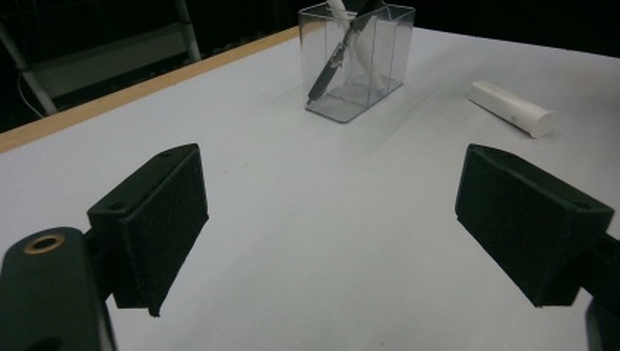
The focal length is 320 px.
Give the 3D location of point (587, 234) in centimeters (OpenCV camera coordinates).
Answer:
(5.9, 1.3, 6.7)

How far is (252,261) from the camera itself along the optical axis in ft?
0.68

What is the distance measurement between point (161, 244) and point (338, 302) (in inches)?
5.18

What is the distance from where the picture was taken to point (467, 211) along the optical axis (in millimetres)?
100

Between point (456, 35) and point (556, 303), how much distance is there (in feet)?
1.80

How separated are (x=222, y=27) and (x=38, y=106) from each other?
108.0 centimetres

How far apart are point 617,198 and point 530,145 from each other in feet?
0.25

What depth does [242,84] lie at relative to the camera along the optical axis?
0.42m

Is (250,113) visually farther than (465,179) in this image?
Yes

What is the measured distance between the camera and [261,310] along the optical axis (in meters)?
0.18

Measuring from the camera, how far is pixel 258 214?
0.783 feet

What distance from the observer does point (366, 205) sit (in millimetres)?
240

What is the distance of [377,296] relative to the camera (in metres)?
0.18

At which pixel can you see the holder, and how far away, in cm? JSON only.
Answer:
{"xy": [391, 50], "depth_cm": 33.6}

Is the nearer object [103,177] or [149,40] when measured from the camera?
[103,177]

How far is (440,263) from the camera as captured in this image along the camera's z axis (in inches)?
7.80

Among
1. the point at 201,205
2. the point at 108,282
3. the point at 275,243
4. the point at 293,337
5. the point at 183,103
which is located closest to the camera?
the point at 108,282

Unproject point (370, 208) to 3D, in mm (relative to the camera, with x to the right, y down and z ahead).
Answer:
(45, 25, 237)
